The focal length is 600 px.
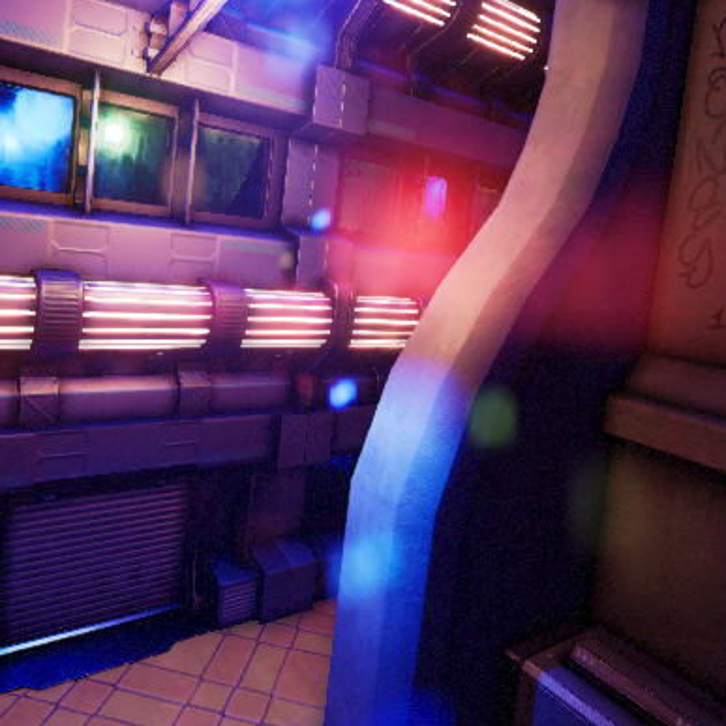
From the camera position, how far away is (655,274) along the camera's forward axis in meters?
7.64

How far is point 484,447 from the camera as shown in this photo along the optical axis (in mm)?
5869

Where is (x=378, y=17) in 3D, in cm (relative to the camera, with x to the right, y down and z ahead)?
(20, -482, 787)

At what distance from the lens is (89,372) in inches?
280

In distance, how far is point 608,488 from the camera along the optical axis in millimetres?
7874

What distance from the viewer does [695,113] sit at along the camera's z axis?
23.5ft

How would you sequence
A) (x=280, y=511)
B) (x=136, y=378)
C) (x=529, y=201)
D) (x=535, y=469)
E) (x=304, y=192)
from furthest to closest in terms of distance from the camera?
(x=280, y=511)
(x=304, y=192)
(x=136, y=378)
(x=535, y=469)
(x=529, y=201)

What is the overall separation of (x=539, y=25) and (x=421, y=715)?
9.42m

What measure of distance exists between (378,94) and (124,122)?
11.5ft

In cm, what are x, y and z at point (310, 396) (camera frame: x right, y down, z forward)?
(-78, 44, 871)

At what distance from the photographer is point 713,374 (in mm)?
7148

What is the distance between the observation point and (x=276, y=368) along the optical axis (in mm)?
8515

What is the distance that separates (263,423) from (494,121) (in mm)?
6351

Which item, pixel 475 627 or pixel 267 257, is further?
pixel 267 257

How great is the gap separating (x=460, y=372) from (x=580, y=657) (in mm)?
3462

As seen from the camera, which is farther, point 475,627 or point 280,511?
point 280,511

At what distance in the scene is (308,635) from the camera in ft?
28.8

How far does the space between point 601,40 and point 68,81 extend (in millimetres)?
5891

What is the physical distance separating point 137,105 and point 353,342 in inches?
161

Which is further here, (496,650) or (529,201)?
(496,650)

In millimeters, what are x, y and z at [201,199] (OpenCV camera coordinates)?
(-2170, -2205, 7722)

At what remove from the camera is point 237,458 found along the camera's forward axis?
814 centimetres

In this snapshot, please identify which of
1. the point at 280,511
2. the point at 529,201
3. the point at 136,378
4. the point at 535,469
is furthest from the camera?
the point at 280,511
